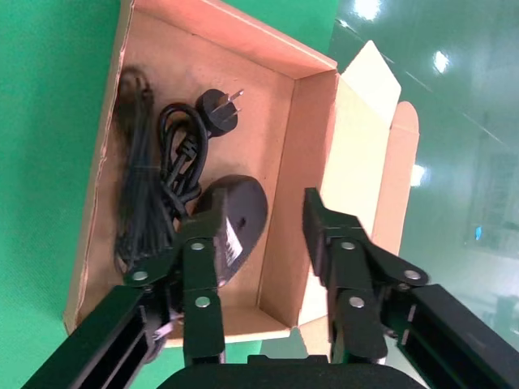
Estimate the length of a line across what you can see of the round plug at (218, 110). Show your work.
Real size ~ 3.3 cm
Endpoints: (218, 135), (219, 91)
Size in the image = sqrt((219 - 218)**2 + (135 - 91)**2) = 44 px
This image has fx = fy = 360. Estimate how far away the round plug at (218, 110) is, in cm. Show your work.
Distance = focal length * real size / size in the image = 360 * 3.3 / 44 = 27.0 cm
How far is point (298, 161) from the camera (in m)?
0.312
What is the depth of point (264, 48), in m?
0.270
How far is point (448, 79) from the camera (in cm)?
50.9
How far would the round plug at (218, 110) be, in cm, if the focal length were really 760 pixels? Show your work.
Distance = focal length * real size / size in the image = 760 * 3.3 / 44 = 57.0 cm
